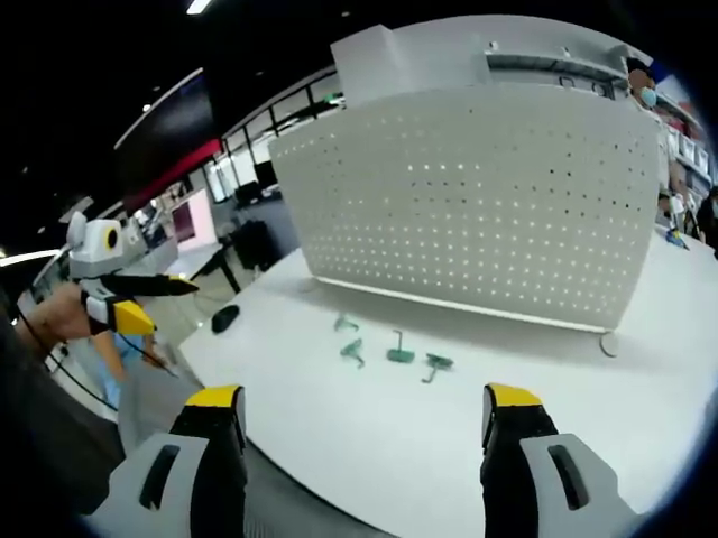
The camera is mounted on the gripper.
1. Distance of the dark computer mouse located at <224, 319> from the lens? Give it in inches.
20.7 inches
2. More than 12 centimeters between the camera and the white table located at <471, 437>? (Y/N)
Y
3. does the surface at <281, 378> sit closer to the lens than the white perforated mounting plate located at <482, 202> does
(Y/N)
N
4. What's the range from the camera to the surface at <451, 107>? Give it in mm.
234 millimeters
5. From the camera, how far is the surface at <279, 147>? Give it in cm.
42.8 centimeters
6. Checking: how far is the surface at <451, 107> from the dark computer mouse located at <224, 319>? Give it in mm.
639 millimeters
